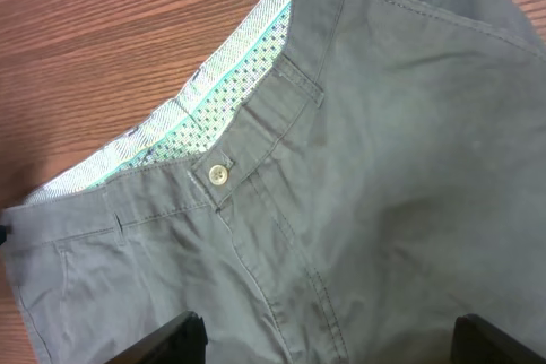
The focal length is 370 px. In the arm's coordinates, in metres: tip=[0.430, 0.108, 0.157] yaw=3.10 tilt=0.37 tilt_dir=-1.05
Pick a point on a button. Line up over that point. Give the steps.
Button: pixel (217, 173)
Spot straight below the gripper: (375, 226)
Gap right in the image ≈ -0.117 m
Gap up in the image ≈ 0.032 m
Image right, in the arm's axes = (cos(yaw), sin(yaw)) = (cos(3.10), sin(3.10)) = (-0.999, 0.042)
Image up, in the arm's axes = (-sin(yaw), cos(yaw)) = (-0.042, -0.999)
Move = gap right * image right + gap up * image up = -0.117 * (-0.999, 0.042) + 0.032 * (-0.042, -0.999) = (0.116, -0.037) m
Goal = tip + move = (0.430, 0.108) + (0.116, -0.037) = (0.546, 0.071) m
Length of the move = sqrt(0.116^2 + (-0.037)^2) = 0.122 m
Lined up before moving (within 0.02 m)? 0.122 >= 0.02, so no
